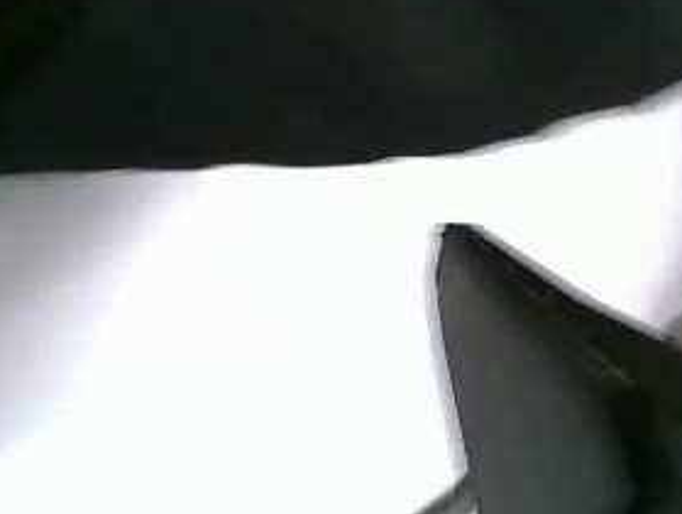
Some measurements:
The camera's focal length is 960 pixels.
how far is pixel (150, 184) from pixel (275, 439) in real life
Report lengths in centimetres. About 12.4 centimetres.
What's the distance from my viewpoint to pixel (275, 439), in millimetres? About 292 millimetres.
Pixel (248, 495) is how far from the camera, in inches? About 11.7 inches.
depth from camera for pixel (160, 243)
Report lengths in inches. About 7.9 inches.
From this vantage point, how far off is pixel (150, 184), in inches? About 7.5 inches.
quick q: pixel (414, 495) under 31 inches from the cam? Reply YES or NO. YES.
